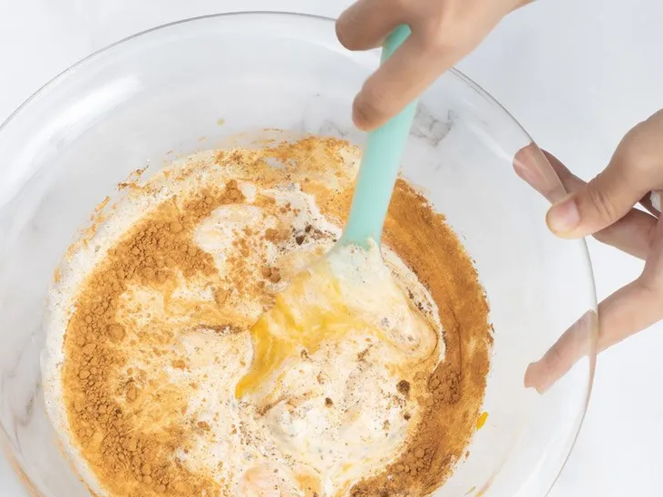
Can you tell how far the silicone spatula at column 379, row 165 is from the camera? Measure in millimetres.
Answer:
420 millimetres from the camera.
